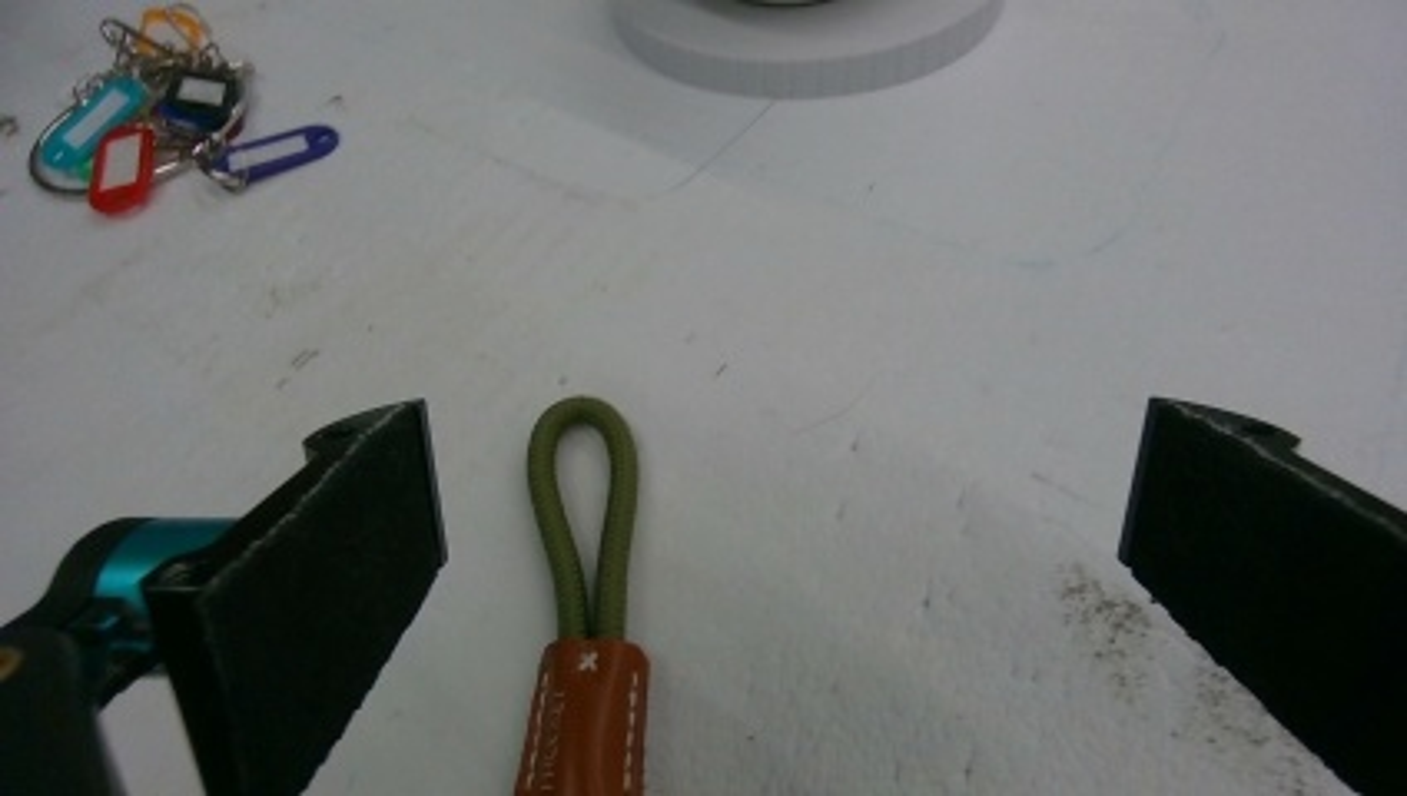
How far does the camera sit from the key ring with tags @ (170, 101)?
Depth: 28.1 cm.
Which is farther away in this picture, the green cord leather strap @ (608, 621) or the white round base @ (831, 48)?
The white round base is the farther one.
